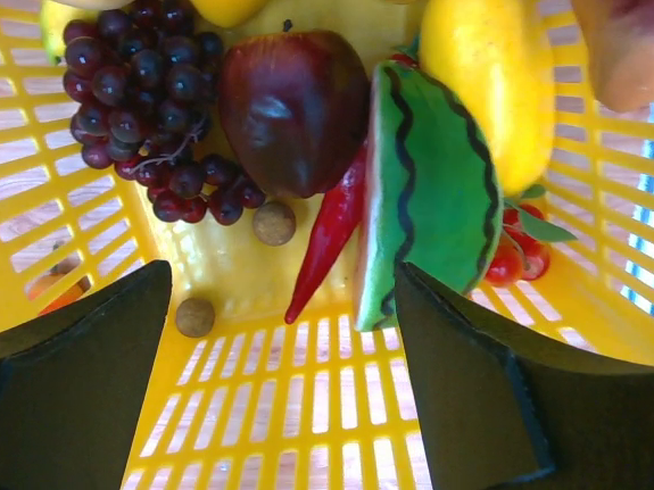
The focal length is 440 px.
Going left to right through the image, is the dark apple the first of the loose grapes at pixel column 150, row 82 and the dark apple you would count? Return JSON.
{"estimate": "no"}
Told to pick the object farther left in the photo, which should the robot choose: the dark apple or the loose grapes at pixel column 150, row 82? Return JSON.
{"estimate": "the loose grapes"}
